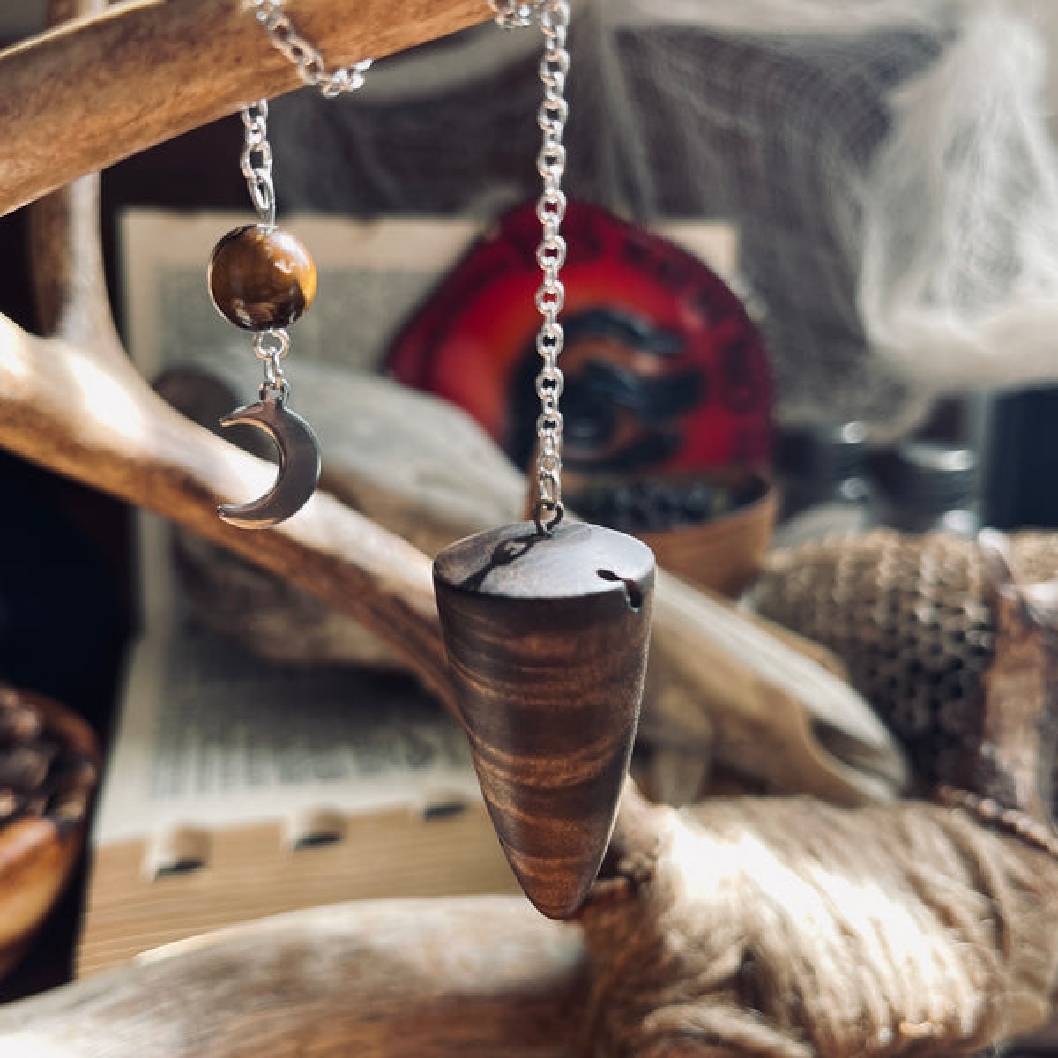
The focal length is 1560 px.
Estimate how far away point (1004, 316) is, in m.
0.301
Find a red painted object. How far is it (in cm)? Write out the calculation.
Pixel: (612, 358)
Endpoints: (425, 305), (771, 397)
Span in the image = √((771 − 425)² + (397 − 305)²) = 358 px
True span ≈ 7.5 cm
Depth = focal length × true span ÷ span in the image = 1560 × 7.5 ÷ 358 = 32.7 cm
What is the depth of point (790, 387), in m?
0.365
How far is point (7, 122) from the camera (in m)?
0.167
